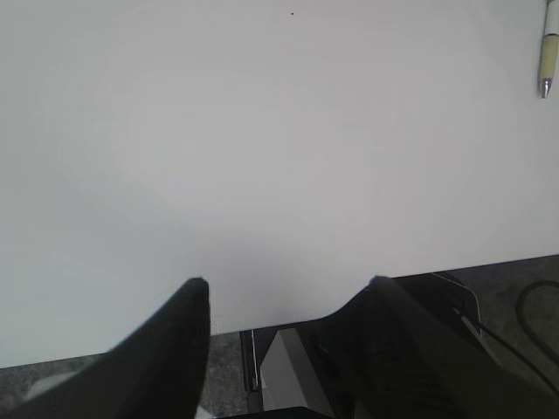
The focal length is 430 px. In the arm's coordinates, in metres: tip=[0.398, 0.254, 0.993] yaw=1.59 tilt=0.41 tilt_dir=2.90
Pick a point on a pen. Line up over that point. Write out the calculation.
Pen: at (550, 44)
Spot straight below the gripper: (252, 242)
Gap right in the picture ≈ 0.249 m
Gap up in the picture ≈ 0.167 m
Picture right, in the arm's axes = (cos(yaw), sin(yaw)) = (cos(1.59), sin(1.59)) = (-0.019, 1.000)
Picture up, in the arm's axes = (-sin(yaw), cos(yaw)) = (-1.000, -0.019)
Move = gap right * picture right + gap up * picture up = 0.249 * (-0.019, 1.000) + 0.167 * (-1.000, -0.019) = (-0.172, 0.246) m
Target = tip + move = (0.398, 0.254) + (-0.172, 0.246) = (0.226, 0.500) m
Length of the move = sqrt((-0.172)^2 + 0.246^2) = 0.300 m
Lined up before the move (within 0.02 m)? 0.300 >= 0.02, so no
